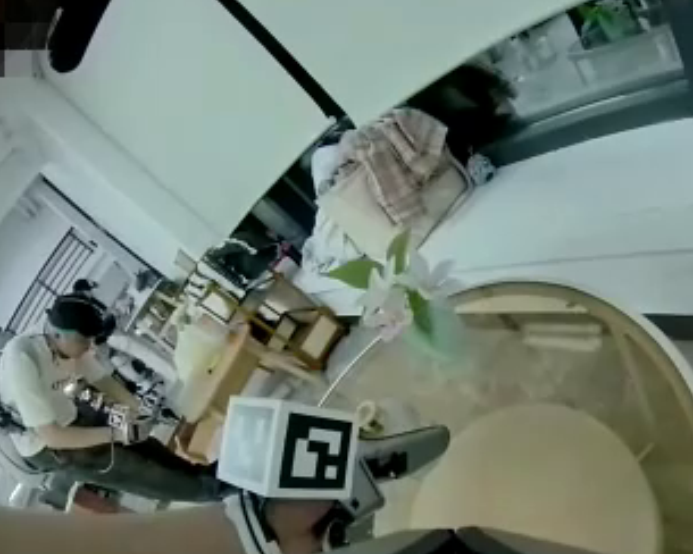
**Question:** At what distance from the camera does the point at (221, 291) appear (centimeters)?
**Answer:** 164.6 centimeters

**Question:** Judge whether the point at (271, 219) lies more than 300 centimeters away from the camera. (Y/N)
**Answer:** N

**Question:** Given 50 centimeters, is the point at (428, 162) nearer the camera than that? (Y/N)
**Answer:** N

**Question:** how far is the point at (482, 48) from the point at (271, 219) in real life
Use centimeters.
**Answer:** 151.6 centimeters

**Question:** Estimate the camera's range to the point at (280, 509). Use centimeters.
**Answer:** 22.2 centimeters

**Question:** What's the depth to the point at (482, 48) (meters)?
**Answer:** 0.618 meters

